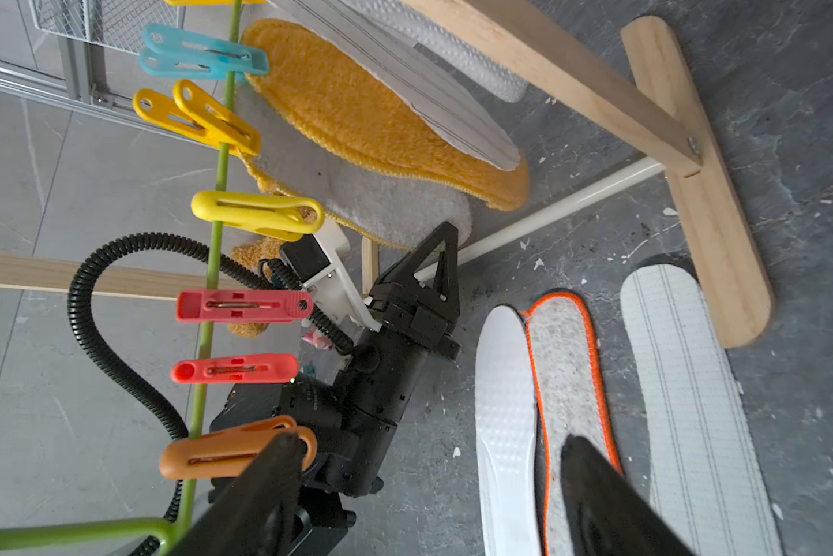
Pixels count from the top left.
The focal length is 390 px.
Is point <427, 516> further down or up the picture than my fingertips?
In the picture, point <427, 516> appears further down.
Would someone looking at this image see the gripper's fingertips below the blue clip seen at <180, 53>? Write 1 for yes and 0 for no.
1.
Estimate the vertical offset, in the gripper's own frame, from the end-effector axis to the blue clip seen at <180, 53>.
The TCP, moving up or down in the gripper frame to center on the blue clip seen at <180, 53>, needs to go 3.0 inches up.
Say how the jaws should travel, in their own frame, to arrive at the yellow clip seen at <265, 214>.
The yellow clip seen at <265, 214> is 3.3 inches left, 0.4 inches up and 4.2 inches forward.
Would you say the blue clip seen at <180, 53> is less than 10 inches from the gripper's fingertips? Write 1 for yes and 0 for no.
1
